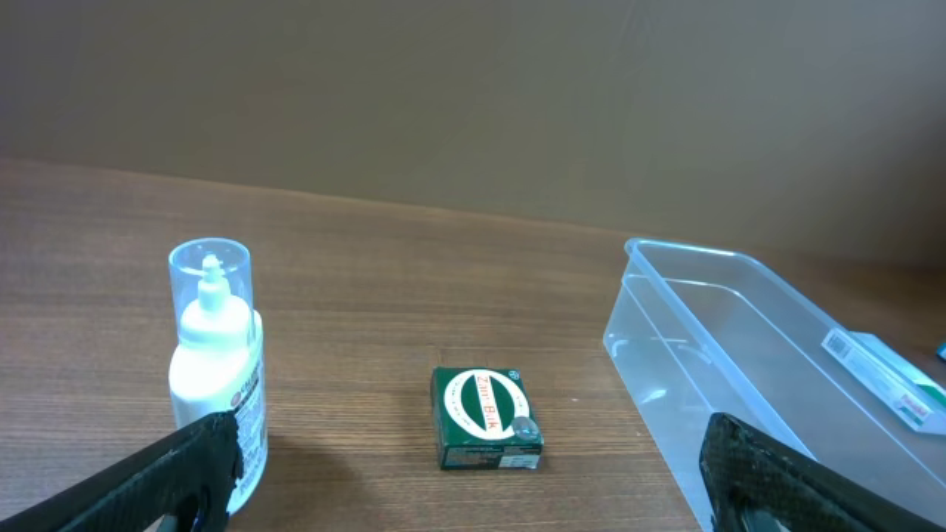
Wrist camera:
The small green box at [484, 420] lies at roughly 29.5 cm from the camera.
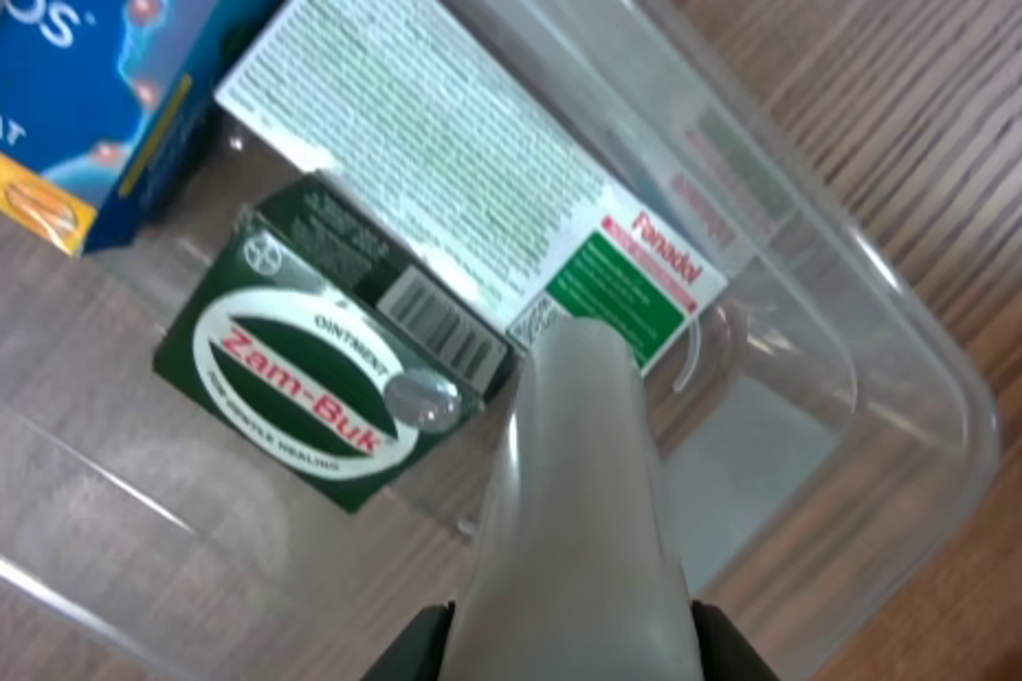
The green Zam-Buk box at [324, 345] lies at roughly 16.3 cm from the camera.
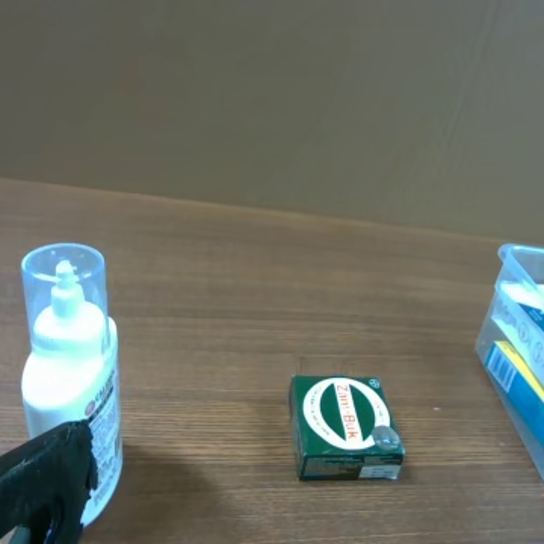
The green box at [343, 429] lies at roughly 29.5 cm from the camera.
